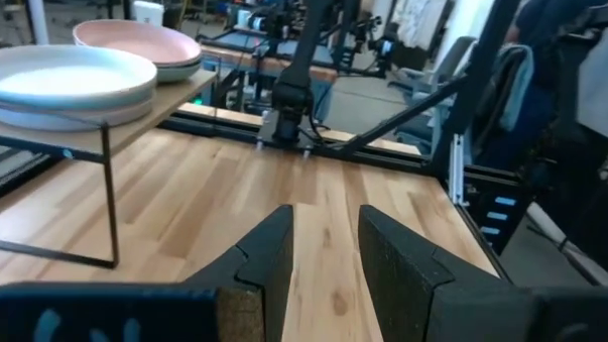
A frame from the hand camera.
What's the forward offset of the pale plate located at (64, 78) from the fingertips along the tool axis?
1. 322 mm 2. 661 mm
1.
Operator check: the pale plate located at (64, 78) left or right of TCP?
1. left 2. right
1.
